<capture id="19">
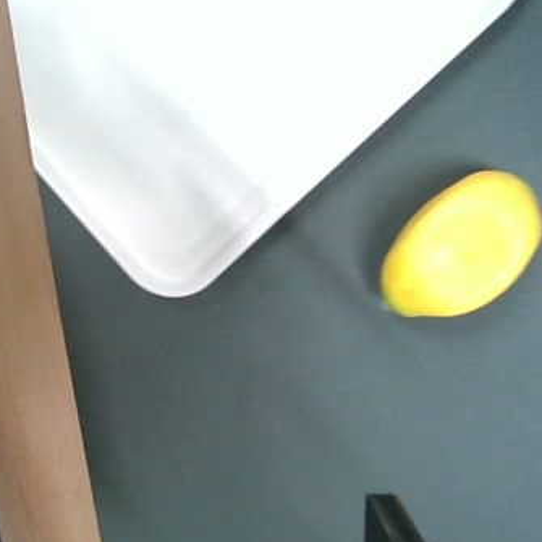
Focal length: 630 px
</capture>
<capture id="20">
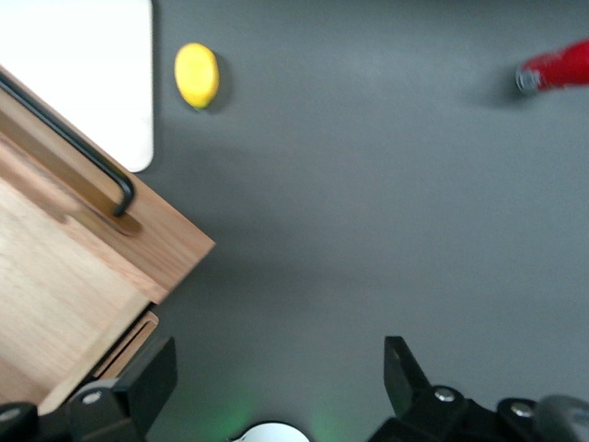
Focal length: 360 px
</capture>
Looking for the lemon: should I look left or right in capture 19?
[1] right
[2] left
[1] right
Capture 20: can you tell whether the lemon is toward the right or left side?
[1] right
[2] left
[2] left
